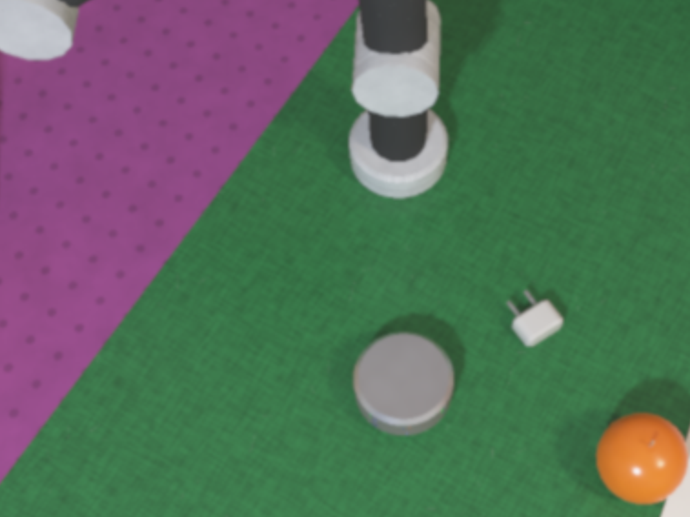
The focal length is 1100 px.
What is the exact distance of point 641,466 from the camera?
85.0cm

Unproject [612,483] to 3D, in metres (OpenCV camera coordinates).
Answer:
(0.215, 0.181, 0.868)

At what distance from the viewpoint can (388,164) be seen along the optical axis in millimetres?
1023

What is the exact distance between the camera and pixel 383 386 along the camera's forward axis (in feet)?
3.03

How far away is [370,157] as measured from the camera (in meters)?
1.03

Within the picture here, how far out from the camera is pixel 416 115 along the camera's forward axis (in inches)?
37.97

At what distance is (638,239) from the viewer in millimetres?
1014

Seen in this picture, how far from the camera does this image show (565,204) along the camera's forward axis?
1.03m

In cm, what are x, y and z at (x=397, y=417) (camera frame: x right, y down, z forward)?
(4.4, 13.2, 91.0)

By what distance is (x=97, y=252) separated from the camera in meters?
2.00

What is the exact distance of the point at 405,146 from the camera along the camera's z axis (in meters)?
1.00
